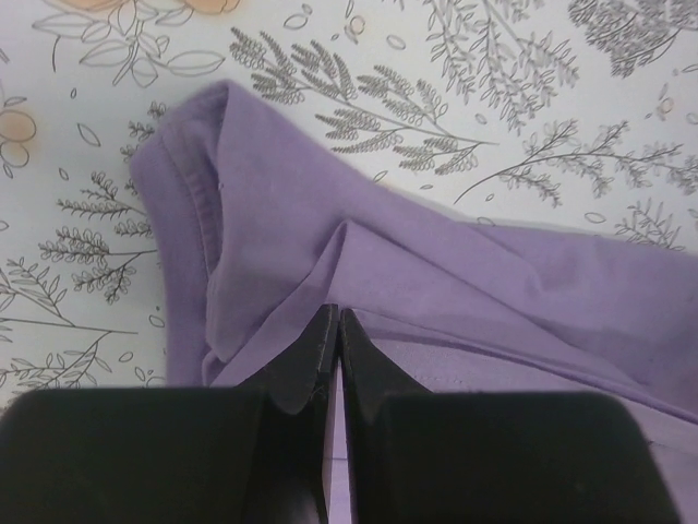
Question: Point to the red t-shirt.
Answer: This image doesn't seem to have a red t-shirt in it.

